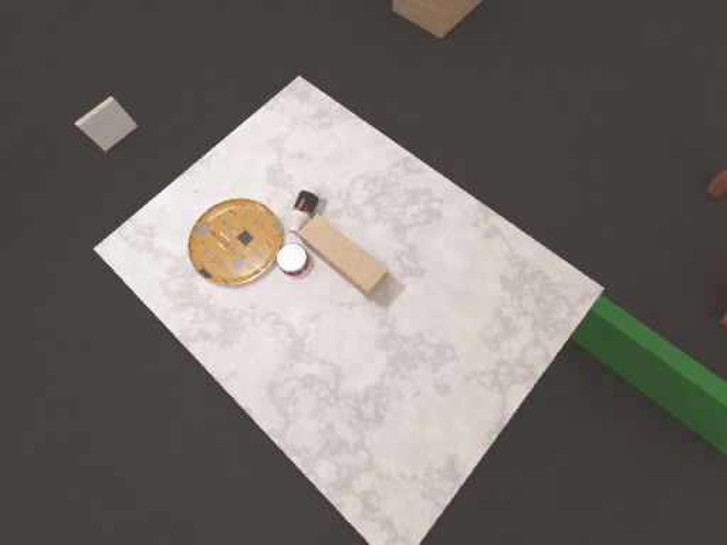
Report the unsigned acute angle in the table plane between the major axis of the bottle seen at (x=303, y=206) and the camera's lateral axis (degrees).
72

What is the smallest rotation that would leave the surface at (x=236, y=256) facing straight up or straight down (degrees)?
0

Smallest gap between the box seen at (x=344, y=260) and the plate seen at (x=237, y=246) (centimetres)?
6

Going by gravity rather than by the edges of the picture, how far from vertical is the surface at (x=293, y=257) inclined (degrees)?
90

